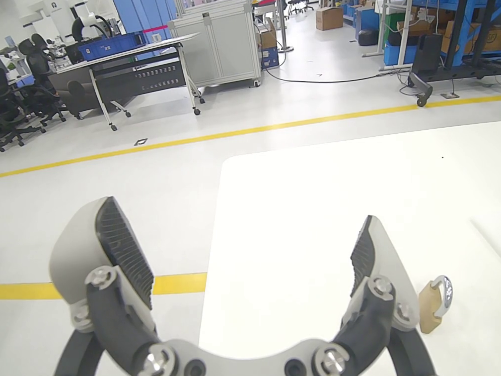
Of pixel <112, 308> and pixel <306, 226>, pixel <306, 226> is lower.
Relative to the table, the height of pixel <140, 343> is 22.0 centimeters.
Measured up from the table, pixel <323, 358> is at 21.6 centimeters.
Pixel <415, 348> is 19.7 centimeters above the table.
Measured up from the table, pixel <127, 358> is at 22.1 centimeters.
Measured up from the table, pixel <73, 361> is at 21.8 centimeters.
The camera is 28.9 centimeters above the table.
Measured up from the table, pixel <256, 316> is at 0.0 centimeters.
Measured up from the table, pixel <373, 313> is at 20.6 centimeters.
